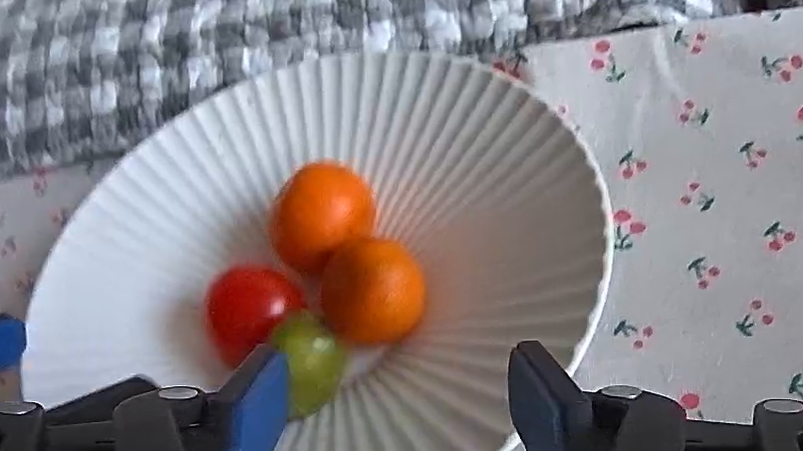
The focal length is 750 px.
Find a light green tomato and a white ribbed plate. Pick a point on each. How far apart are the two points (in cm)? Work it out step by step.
Light green tomato: pixel (318, 357), depth ≈ 22.9 cm
White ribbed plate: pixel (495, 196), depth ≈ 26.2 cm
Offset in the image plane ≈ 7.8 cm
Depth offset = 26.2 - 22.9 = 3.3 cm
Total distance = √(offset in the image plane² + depth offset²) = √(7.8² + 3.3²) = 8.5 cm
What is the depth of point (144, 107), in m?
0.368
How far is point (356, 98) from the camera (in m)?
0.312
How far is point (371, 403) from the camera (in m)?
0.233
